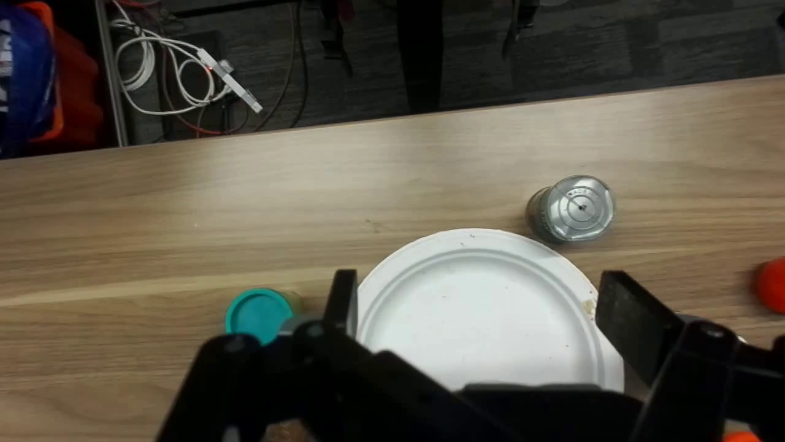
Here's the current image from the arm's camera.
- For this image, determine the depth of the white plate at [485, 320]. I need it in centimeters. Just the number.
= 36.0
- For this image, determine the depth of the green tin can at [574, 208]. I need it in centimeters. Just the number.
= 29.8
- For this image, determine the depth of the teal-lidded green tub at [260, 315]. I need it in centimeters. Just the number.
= 32.8
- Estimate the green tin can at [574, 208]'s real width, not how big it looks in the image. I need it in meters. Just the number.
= 0.043
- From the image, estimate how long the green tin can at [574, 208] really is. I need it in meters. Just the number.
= 0.064
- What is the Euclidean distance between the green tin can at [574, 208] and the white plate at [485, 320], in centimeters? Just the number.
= 11.7
